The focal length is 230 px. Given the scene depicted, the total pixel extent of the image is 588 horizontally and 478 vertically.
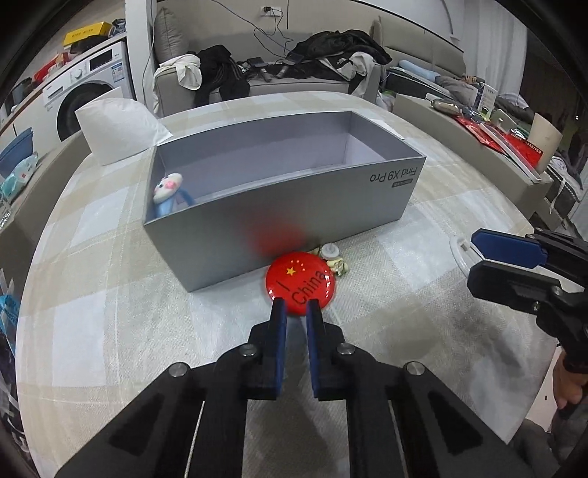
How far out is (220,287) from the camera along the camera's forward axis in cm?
13.6

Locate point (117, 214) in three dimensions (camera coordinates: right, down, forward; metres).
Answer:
(-0.181, -0.037, 0.180)

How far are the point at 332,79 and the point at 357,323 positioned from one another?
4.740 ft

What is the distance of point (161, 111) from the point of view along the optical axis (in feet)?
2.713

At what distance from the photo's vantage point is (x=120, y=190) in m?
0.206

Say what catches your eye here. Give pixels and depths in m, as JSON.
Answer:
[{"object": "white tissue pack", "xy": [118, 131], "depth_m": 0.229}, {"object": "grey open box", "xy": [287, 210], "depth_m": 0.116}, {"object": "small pale trinket", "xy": [337, 263], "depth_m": 0.143}]

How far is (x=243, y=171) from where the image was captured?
0.187 m

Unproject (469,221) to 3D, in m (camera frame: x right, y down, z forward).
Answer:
(0.188, -0.031, 0.187)

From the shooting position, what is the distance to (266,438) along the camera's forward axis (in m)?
0.083

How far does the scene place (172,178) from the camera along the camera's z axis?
0.363 ft

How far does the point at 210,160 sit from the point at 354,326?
0.161 metres

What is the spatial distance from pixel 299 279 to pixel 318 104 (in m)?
0.411

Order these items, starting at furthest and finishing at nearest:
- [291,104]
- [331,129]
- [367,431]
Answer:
[291,104] → [331,129] → [367,431]

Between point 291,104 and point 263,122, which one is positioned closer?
point 263,122

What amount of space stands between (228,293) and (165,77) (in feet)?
3.721

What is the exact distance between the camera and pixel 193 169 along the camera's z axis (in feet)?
0.537

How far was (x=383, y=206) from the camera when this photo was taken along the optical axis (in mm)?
152

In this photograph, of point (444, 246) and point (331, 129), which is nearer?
point (444, 246)
